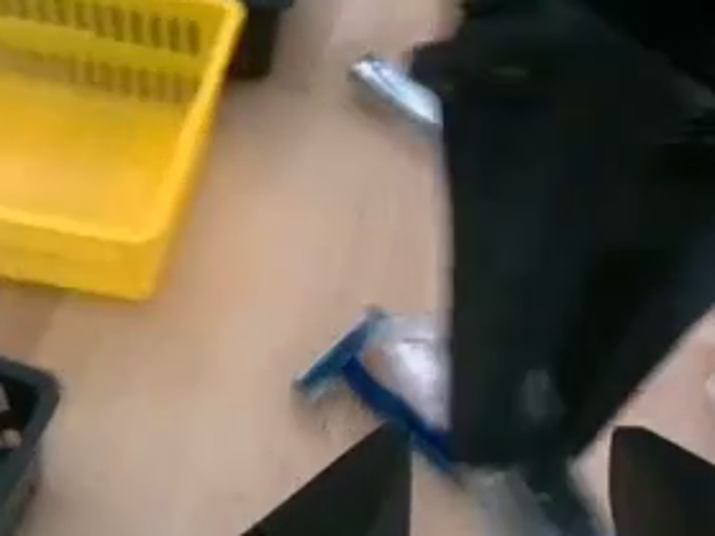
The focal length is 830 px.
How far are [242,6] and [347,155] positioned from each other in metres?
0.072

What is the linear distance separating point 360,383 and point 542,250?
15.8 centimetres

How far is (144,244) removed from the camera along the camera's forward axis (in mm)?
251

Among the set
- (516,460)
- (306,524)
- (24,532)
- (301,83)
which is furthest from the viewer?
(301,83)

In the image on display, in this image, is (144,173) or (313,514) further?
(144,173)

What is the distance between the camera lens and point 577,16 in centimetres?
12.1

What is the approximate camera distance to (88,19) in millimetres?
320

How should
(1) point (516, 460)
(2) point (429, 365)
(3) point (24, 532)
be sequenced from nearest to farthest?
(1) point (516, 460)
(3) point (24, 532)
(2) point (429, 365)

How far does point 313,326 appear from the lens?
298mm

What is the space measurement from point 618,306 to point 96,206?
0.743 feet

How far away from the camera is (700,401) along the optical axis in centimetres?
29.2

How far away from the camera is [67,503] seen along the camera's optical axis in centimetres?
25.7

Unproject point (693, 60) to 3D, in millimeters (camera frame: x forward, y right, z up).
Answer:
(127, 53, 32)

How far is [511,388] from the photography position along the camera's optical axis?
136mm

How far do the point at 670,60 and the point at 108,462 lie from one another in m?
0.210

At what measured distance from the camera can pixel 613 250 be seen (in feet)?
0.461

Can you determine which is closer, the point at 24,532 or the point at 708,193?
the point at 708,193

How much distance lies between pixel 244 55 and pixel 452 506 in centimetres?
19.9

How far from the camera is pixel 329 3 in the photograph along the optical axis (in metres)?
0.397

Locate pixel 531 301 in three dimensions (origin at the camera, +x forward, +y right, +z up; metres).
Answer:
(0.132, 0.028, -0.005)

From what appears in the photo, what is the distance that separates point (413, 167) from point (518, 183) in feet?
0.707

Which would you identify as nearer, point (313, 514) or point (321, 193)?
point (313, 514)

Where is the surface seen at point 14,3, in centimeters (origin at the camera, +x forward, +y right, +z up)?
(32.0, -12.3, 9.5)
